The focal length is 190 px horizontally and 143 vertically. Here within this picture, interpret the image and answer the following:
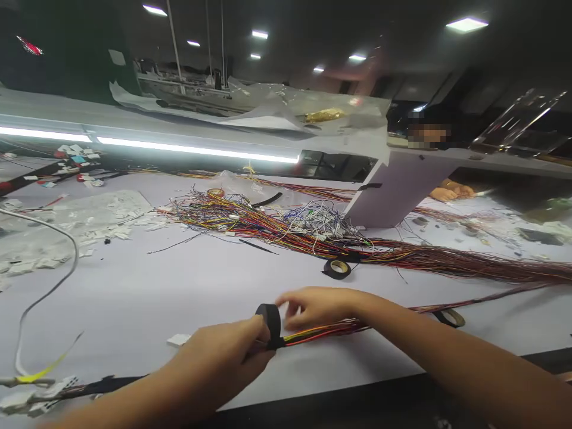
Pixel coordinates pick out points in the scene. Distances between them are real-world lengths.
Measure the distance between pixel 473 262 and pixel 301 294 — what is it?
623 mm

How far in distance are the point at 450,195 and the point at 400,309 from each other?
3.484 ft

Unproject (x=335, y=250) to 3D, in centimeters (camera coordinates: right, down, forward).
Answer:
(13.5, 13.2, 52.2)

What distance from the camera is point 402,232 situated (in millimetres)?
692

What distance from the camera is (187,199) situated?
633 millimetres

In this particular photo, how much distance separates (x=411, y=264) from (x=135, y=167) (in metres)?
1.058

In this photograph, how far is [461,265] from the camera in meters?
0.571

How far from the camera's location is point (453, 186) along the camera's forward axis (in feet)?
3.563

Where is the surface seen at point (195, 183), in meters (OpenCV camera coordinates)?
(-0.350, -0.158, 0.712)

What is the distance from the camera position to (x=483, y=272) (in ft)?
1.839

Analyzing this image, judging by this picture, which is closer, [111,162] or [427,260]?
[427,260]

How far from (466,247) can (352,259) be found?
49.4 cm

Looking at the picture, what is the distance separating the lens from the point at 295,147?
11.16 inches

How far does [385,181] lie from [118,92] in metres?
0.607

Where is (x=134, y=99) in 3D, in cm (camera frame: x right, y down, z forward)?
(-22.1, -22.3, 26.4)

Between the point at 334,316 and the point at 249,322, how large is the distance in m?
0.127

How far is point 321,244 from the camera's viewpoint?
530 millimetres

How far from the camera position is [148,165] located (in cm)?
73.7

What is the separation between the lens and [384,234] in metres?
0.639
